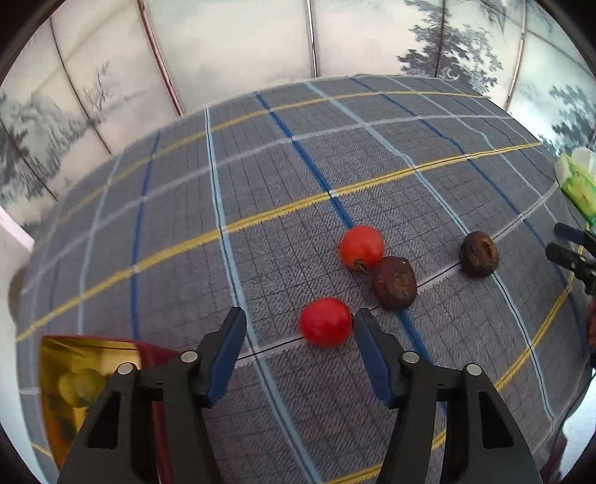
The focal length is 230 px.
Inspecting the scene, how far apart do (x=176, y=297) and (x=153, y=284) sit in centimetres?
3.3

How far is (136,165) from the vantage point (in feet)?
0.962

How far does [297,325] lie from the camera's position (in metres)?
0.150

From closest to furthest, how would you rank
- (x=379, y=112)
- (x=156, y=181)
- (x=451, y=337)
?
(x=451, y=337) < (x=156, y=181) < (x=379, y=112)

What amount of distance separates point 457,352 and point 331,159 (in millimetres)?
219

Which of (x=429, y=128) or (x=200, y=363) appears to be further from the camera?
(x=429, y=128)

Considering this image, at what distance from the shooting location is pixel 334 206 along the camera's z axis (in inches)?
7.83

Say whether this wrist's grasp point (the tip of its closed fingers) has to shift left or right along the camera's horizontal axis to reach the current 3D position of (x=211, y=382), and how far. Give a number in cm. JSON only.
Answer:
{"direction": "left", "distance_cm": 3.0}

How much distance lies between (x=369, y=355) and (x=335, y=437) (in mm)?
77

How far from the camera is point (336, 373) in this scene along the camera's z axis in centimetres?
13.1

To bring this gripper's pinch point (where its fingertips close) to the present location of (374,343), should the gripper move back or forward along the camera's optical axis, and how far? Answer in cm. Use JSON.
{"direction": "back", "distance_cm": 4.6}

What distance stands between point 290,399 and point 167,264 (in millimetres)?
154

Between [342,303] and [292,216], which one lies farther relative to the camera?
[292,216]

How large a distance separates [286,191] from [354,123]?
0.160 meters

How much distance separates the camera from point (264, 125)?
0.947 feet

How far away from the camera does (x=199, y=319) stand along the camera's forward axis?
0.158m

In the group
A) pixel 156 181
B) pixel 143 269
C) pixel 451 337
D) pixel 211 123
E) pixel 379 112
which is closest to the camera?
pixel 451 337

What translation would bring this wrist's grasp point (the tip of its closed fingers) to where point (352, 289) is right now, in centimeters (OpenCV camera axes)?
(3.9, -0.9, 2.9)

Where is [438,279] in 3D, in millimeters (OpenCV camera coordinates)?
(110, 21, 155)

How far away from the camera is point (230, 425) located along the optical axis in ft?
0.384

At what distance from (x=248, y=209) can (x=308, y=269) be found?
84mm

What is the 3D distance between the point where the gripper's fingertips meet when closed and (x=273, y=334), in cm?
3.2

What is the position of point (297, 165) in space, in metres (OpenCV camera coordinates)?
(-0.001, -0.093, 0.232)

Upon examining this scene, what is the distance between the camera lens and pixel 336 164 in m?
0.228

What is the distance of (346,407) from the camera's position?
0.119m

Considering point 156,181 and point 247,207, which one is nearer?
point 247,207

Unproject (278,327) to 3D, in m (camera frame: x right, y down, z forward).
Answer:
(-0.014, 0.052, 0.151)
